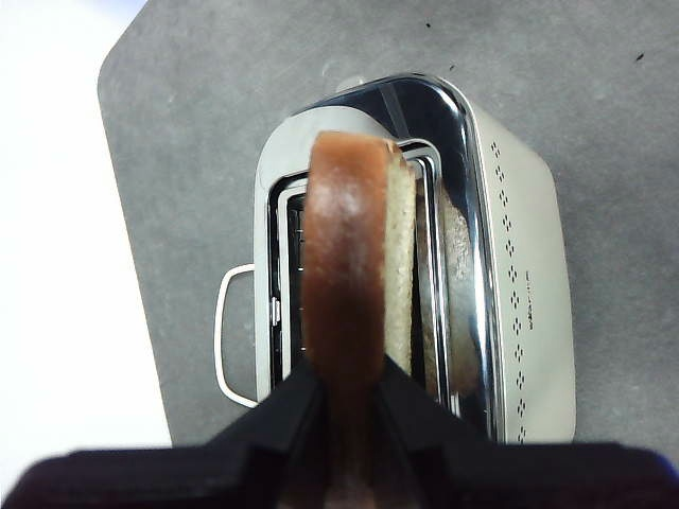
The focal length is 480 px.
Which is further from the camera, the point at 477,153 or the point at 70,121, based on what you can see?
the point at 70,121

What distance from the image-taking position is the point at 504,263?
0.793ft

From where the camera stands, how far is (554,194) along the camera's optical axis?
1.151 feet

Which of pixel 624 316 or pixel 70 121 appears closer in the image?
pixel 624 316

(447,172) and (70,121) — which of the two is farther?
(70,121)

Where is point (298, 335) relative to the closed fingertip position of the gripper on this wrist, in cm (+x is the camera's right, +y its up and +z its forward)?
(-3.2, -2.1, 17.7)

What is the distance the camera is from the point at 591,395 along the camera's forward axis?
13.94 inches

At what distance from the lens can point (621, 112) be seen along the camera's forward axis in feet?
1.16

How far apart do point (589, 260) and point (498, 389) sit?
185 millimetres

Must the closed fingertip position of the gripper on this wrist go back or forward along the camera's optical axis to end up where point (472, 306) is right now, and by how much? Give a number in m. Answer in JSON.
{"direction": "forward", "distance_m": 0.104}

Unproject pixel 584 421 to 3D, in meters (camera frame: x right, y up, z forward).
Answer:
(0.174, -0.123, 0.356)

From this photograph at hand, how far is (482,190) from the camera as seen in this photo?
235 millimetres

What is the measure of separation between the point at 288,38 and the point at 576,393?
0.47 m

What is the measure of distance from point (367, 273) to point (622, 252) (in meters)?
0.32

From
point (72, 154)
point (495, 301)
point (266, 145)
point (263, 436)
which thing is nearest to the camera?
point (263, 436)

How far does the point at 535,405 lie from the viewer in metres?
0.26

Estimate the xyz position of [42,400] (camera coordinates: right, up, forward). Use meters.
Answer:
(-0.340, -0.162, 0.539)

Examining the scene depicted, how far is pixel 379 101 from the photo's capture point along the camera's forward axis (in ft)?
0.87

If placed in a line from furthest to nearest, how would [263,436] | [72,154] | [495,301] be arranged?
[72,154]
[495,301]
[263,436]

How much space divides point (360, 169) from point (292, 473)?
55mm

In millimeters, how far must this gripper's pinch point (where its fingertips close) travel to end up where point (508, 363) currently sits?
137

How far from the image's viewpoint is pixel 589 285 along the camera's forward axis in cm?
36.0

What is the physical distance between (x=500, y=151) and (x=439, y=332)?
0.355 ft

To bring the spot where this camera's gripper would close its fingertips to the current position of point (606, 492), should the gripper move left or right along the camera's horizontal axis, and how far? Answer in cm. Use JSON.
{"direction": "right", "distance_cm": 2.7}

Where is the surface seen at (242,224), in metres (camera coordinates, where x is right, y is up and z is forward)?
(-0.129, 0.038, 0.592)

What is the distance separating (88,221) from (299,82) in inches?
15.22

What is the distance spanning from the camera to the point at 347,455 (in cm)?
10.1
